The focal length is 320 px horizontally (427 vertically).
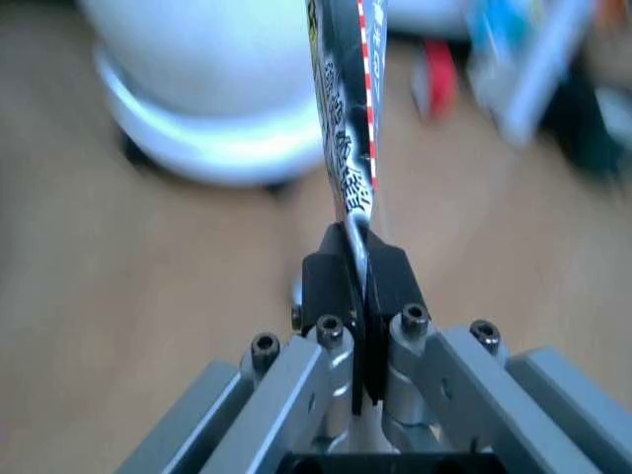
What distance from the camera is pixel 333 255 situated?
122 mm

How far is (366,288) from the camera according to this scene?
10.7cm
